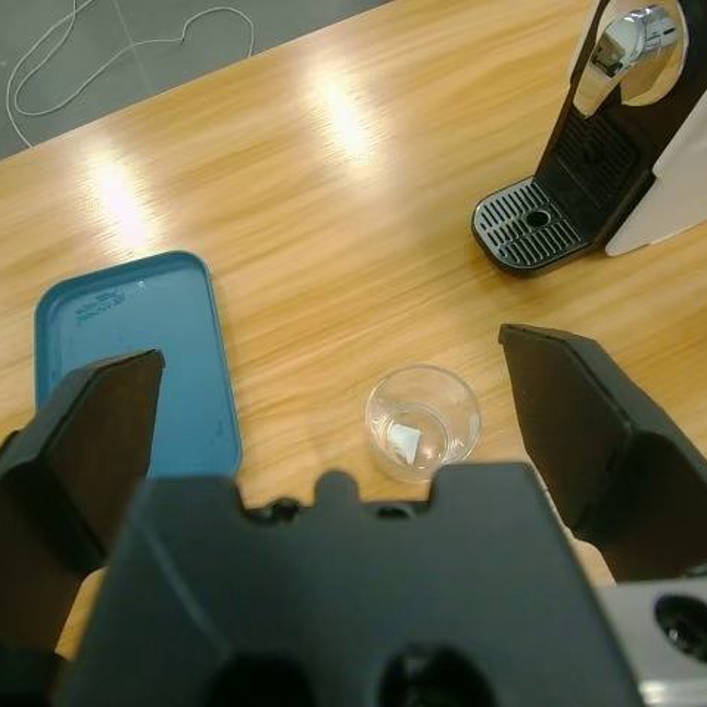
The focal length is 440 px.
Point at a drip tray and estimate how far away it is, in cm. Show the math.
Pixel: (523, 231)
Edges: (491, 194), (552, 264)
Span in the image = sqrt((552 - 491)**2 + (264 - 194)**2) = 93 px
Real span ~ 8.4 cm
Depth = focal length * real span / span in the image = 440 * 8.4 / 93 = 39.7 cm
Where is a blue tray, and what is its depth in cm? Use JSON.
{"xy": [150, 302], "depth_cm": 41.6}
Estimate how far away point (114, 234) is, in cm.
45.0
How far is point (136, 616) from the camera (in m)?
0.04
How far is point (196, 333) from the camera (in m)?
0.40
